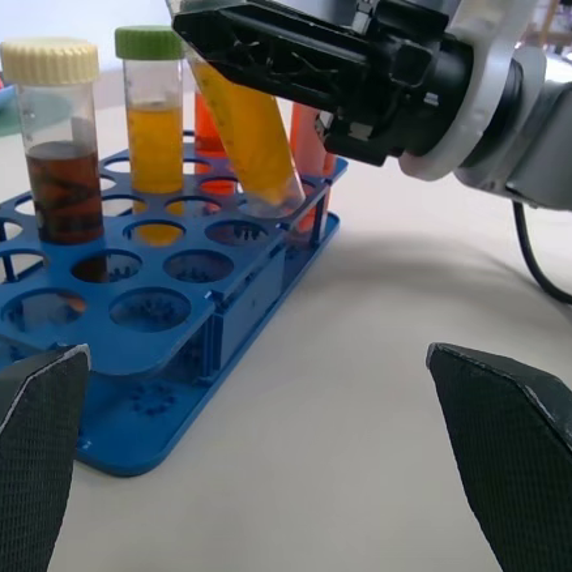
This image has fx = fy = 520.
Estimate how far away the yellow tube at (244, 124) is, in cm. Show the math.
Real size ≈ 2.8 cm
Opposite edges: (219, 135), (278, 110)
Apparent size = sqrt((278 - 219)^2 + (135 - 110)^2) = 64 px
Depth = focal length * real size / apparent size = 520 * 2.8 / 64 = 22.8 cm
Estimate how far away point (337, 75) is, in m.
0.19
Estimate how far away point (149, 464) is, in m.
0.17
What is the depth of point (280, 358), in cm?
22.8
